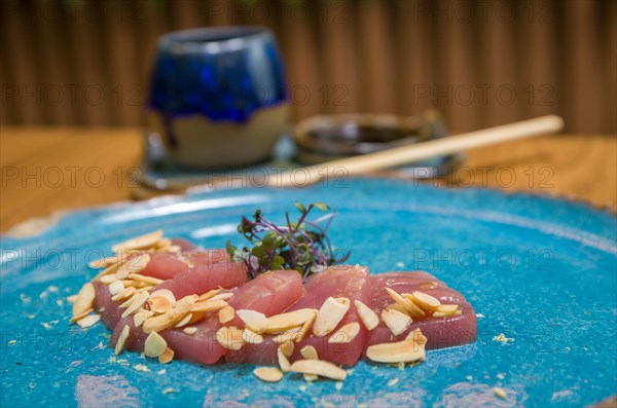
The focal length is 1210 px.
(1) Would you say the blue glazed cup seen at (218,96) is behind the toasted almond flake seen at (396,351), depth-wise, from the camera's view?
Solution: Yes.
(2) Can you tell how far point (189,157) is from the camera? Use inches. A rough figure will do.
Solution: 23 in.
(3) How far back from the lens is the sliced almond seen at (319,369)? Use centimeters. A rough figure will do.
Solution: 36 cm.
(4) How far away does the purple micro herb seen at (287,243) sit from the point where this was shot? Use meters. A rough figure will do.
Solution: 0.41 m.
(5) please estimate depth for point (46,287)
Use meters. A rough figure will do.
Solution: 0.44 m.
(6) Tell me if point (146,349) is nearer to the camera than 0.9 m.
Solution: Yes.
